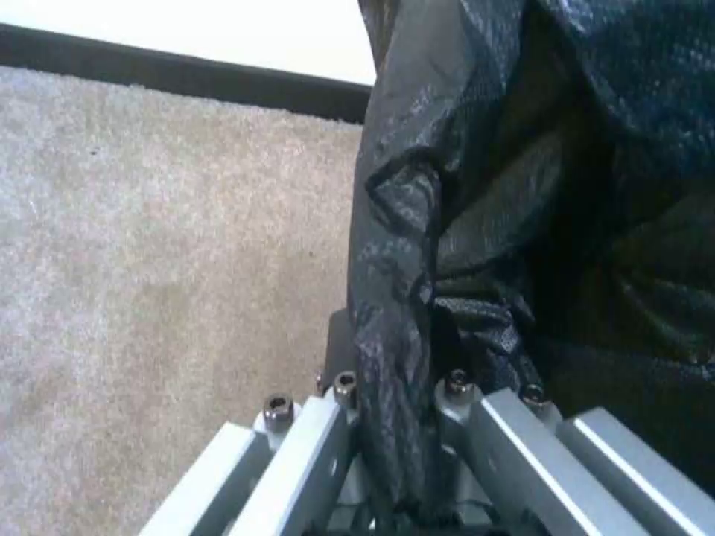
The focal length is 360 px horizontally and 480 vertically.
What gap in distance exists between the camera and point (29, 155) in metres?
0.504

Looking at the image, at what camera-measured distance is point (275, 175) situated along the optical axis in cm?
54.5

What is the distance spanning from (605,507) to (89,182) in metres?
0.619

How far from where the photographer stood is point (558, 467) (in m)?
0.071

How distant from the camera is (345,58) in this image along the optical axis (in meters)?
0.518

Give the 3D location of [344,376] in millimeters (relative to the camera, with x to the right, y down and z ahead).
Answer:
(-3, 23, 106)

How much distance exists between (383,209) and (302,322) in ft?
1.259

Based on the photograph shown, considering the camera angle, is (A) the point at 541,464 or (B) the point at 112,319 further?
(B) the point at 112,319

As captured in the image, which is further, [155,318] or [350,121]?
[350,121]

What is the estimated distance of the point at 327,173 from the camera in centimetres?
55.8

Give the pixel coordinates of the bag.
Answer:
[477, 224]

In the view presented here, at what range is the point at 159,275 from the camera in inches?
18.33

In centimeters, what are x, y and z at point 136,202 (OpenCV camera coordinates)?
(-30.4, -7.2, 49.8)

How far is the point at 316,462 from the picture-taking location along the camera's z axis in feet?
0.257

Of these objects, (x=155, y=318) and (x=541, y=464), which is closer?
(x=541, y=464)

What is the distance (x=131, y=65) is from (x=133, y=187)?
0.493 feet

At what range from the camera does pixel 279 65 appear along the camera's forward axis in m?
0.530

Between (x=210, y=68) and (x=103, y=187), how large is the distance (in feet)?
0.648
